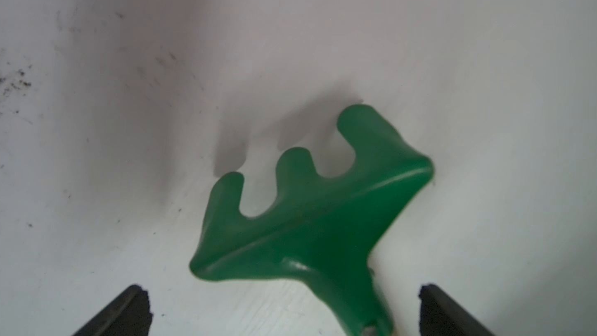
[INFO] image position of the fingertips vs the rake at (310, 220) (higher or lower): lower
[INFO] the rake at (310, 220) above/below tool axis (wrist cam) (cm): up by 3.4
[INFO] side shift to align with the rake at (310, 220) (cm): right by 0.8
